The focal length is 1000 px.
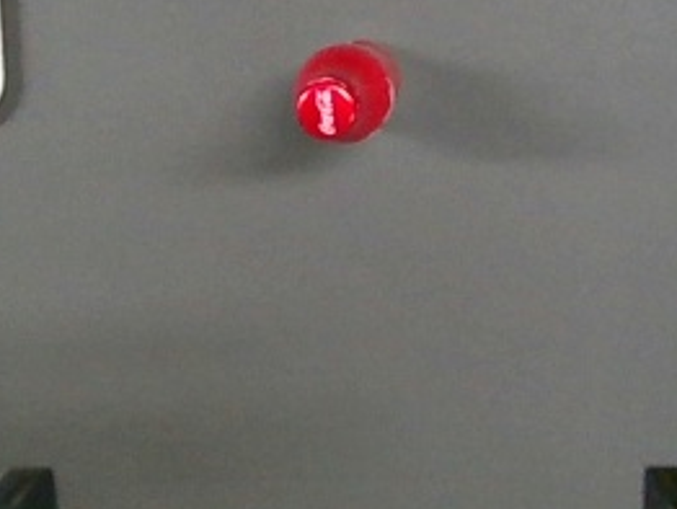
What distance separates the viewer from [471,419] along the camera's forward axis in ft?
2.189

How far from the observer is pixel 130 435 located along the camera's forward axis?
0.690 meters

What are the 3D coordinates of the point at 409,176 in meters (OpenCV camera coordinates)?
(0.046, -0.050, 0.632)

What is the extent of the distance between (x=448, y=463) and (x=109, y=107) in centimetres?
32.1

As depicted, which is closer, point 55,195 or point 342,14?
point 342,14

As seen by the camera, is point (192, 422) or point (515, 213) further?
point (192, 422)

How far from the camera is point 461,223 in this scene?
2.088 feet

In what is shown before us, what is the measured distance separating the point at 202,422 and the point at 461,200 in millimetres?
227

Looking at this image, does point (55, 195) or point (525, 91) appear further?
point (55, 195)

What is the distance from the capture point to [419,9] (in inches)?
23.86

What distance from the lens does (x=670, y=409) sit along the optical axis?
0.654 meters

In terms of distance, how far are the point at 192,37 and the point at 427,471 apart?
1.060 ft

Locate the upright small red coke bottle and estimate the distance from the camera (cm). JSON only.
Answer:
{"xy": [344, 96], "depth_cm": 44.7}

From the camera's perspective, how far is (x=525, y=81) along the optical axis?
2.005 feet

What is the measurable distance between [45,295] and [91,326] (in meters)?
0.036

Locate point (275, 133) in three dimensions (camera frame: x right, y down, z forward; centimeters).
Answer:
(-4.0, -7.8, 63.3)

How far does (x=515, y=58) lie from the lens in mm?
608

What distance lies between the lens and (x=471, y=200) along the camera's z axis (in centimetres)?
63.2
